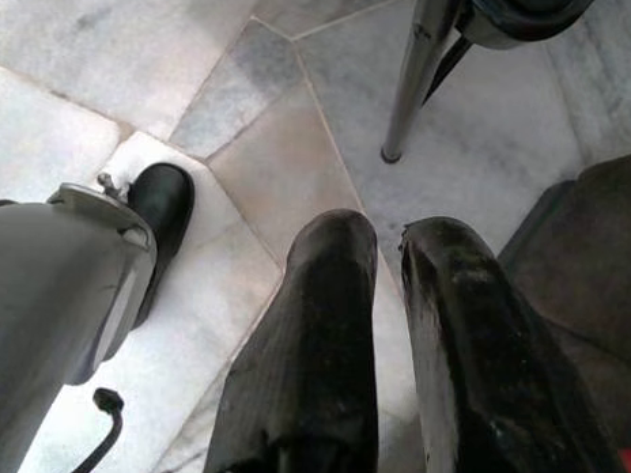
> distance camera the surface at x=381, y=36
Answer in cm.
Approximately 62.7 cm
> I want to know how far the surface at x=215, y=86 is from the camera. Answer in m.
Approximately 0.623 m
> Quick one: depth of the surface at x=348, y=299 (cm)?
Approximately 7.1 cm
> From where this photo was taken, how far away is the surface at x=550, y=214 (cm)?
Approximately 62.6 cm
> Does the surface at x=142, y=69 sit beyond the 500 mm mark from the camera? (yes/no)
Yes
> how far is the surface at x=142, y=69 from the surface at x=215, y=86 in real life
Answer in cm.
Approximately 8.1 cm
